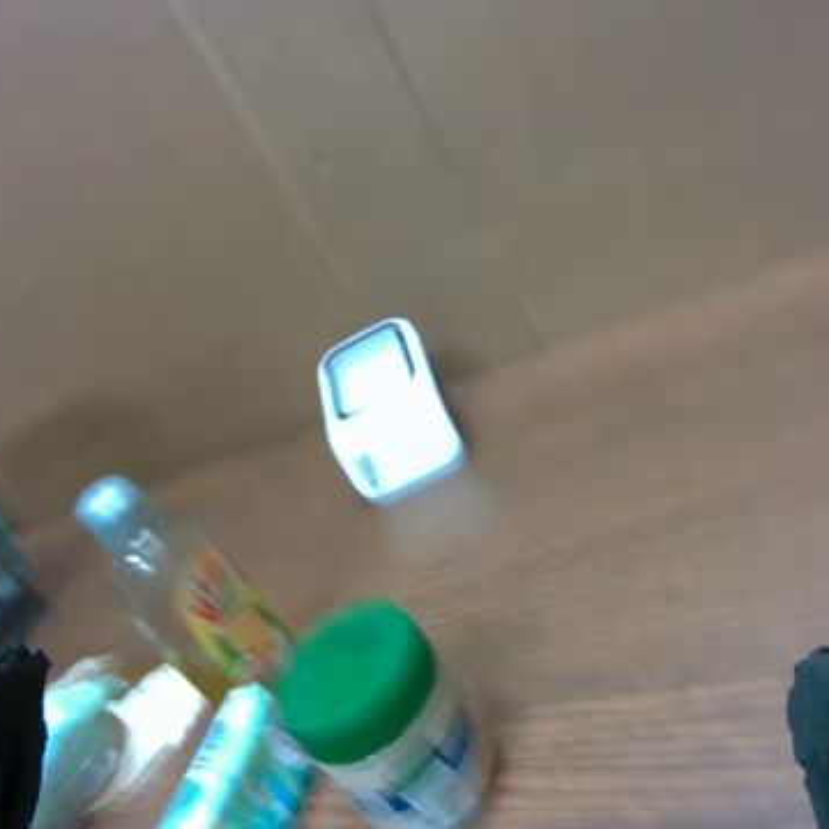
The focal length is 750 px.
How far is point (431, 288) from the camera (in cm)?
65.3
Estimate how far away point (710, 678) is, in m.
0.310
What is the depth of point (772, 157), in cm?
52.9
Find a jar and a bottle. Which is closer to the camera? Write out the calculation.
Jar: at (381, 717), depth ≈ 27.9 cm
Bottle: at (210, 622), depth ≈ 38.7 cm
Depths: 27.9 < 38.7
Closer: jar
